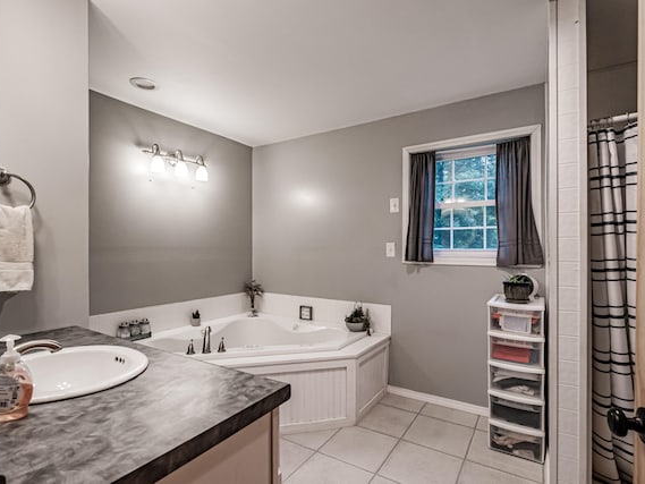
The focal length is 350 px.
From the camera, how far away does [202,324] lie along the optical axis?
3374 mm

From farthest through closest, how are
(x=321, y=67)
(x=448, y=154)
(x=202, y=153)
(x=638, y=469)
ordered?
(x=202, y=153) > (x=448, y=154) > (x=321, y=67) > (x=638, y=469)

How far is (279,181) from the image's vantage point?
3.83m

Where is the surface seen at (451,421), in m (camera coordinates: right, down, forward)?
(0.98, 1.35, 2.59)

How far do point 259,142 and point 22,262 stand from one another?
9.19ft

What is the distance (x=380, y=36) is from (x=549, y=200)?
1270mm

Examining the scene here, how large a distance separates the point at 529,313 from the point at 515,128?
135 cm

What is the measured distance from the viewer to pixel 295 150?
371 centimetres

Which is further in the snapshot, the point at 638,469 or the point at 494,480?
the point at 494,480

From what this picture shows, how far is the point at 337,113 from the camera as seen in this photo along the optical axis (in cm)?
307

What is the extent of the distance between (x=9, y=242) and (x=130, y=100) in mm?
1895

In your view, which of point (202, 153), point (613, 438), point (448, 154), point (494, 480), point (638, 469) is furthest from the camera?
point (202, 153)

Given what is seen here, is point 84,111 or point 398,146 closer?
point 84,111

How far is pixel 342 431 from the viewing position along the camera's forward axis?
2.48m

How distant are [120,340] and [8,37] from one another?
1.33 m

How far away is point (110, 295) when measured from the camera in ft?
9.02

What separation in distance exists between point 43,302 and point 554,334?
2.30 meters

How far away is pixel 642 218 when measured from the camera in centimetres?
78

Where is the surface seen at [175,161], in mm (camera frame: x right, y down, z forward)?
(-1341, -734, 3165)

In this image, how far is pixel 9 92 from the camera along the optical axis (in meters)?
1.43

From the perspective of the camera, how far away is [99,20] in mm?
1842

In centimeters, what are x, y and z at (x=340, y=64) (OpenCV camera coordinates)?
(12, -117, 226)
